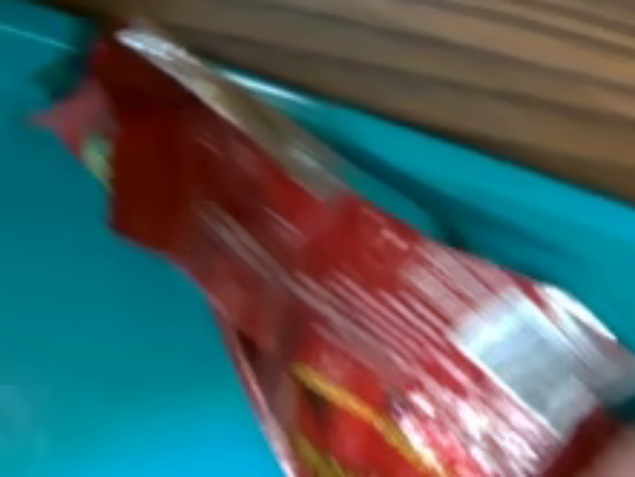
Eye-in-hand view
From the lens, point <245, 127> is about 14.4 centimetres away.
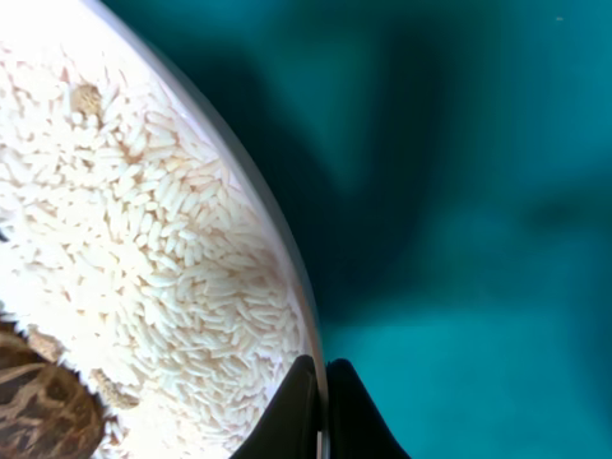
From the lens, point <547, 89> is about 7.1 centimetres away.
